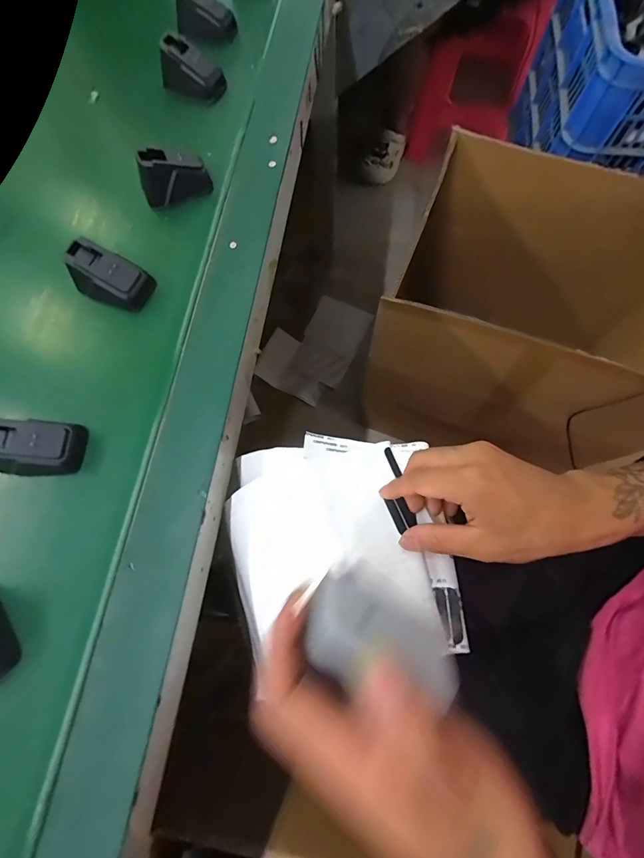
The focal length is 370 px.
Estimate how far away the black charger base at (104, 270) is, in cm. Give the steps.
Edges: (64, 256), (149, 298)
Physical size ≈ 8.7 cm
Size in pixels = √((149 - 64)² + (298 - 256)²) = 95 px
Depth = focal length · physical size / size in pixels = 370 · 8.7 / 95 = 33.9 cm
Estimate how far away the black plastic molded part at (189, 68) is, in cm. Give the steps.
Edges: (159, 44), (225, 91)
Physical size ≈ 9.3 cm
Size in pixels = √((225 - 159)² + (91 - 44)²) = 81 px
Depth = focal length · physical size / size in pixels = 370 · 9.3 / 81 = 42.5 cm
